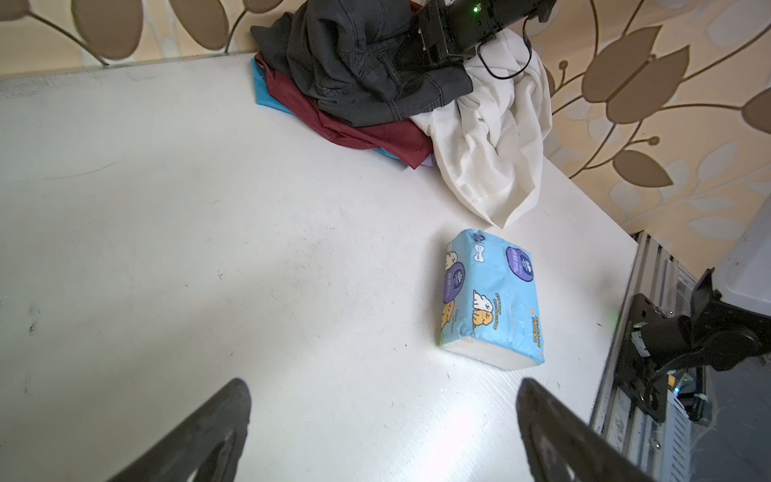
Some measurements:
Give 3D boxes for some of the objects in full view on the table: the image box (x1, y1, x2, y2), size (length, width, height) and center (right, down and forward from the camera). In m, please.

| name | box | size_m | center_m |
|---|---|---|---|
| blue tissue pack | [440, 229, 545, 370] | [0.129, 0.101, 0.064] | [0.119, 0.067, 0.324] |

